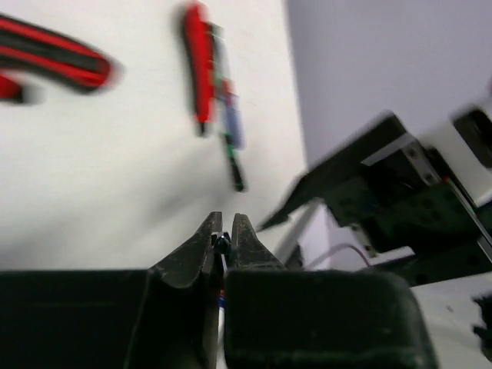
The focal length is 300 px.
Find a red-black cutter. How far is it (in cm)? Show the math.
Pixel: (34, 49)
Endpoints: (44, 75), (58, 34)
Span in the image = sqrt((58 - 44)^2 + (75 - 34)^2) = 43 px
True span ≈ 3.4 cm
Distance from the camera = focal length * true span / span in the image = 300 * 3.4 / 43 = 23.7 cm
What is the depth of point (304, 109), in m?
0.75
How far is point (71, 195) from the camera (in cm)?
26.5
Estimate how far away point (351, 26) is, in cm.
61.1
